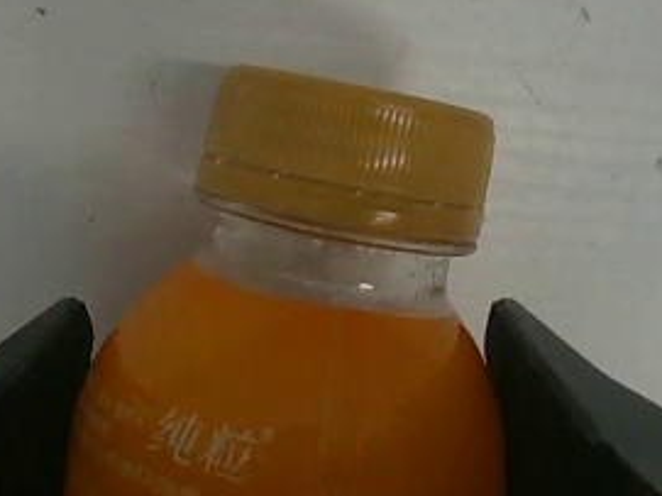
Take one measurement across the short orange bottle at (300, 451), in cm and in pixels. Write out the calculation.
Actual span ≈ 5.5 cm
Edges: (76, 417), (503, 483)
Apparent span = √((503 − 76)² + (483 − 417)²) = 432 px
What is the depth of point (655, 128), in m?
0.170
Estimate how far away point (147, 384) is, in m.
0.115
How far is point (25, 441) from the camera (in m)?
0.117
